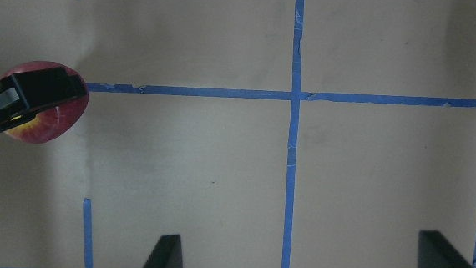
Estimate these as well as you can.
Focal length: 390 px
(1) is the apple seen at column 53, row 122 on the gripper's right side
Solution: no
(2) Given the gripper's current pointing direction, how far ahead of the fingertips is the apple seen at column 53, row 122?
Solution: about 0.199 meters
